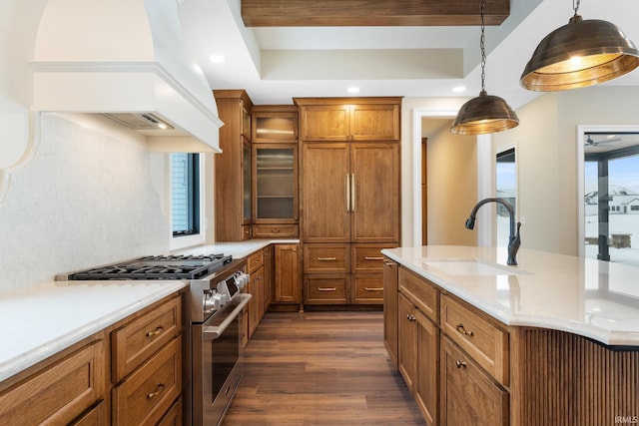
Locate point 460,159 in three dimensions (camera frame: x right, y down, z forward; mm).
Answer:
(2271, -867, 5473)

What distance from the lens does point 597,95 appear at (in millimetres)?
3826

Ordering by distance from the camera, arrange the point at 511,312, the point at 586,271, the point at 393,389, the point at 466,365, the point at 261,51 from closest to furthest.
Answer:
the point at 511,312 < the point at 466,365 < the point at 586,271 < the point at 393,389 < the point at 261,51

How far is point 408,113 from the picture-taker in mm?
4137

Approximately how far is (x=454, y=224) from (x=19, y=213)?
5530 mm

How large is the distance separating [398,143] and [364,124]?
47 centimetres

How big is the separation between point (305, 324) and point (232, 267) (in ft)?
6.00

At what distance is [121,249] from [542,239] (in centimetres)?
436

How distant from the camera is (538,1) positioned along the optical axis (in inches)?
90.7

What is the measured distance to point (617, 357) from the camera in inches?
36.2

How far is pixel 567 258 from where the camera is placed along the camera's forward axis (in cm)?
204

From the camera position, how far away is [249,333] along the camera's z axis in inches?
118

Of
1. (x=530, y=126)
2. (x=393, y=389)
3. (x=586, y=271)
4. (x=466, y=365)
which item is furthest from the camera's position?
(x=530, y=126)

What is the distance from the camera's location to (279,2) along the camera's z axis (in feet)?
9.05

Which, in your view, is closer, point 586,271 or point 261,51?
point 586,271

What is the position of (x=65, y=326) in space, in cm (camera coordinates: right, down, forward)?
(-66, 30, 89)

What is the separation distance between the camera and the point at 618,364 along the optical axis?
919 millimetres

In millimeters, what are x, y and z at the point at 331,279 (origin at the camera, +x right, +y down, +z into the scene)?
(150, 804, 4090)

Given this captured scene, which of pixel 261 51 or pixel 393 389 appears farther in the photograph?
pixel 261 51

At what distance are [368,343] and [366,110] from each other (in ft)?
8.61

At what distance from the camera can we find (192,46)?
279 centimetres

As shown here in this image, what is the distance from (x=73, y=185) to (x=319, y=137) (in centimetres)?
282

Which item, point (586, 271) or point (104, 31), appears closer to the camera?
point (104, 31)
